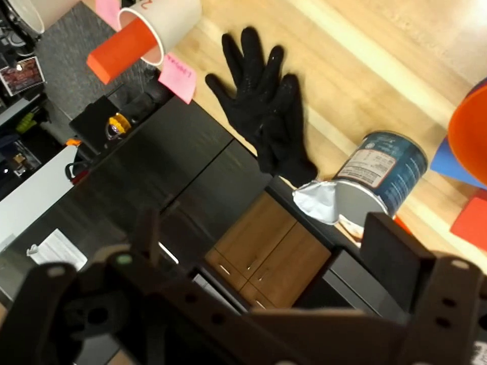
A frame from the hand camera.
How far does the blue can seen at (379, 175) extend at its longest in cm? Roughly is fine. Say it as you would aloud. Eleven centimetres.
